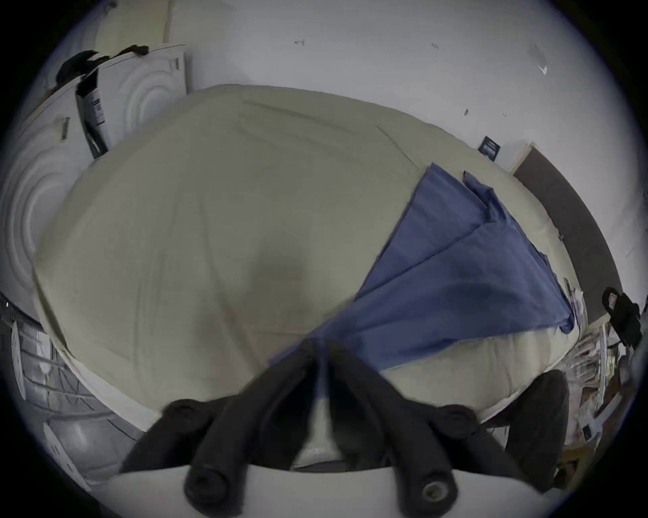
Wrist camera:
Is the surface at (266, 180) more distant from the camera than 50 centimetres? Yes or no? No.
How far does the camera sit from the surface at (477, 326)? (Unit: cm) 15.9 centimetres.
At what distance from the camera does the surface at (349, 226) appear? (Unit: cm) 21.2 centimetres.
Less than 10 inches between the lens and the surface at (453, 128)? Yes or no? No.
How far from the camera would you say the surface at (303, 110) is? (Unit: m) 0.408 metres.
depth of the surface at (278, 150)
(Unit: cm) 27.4 centimetres.
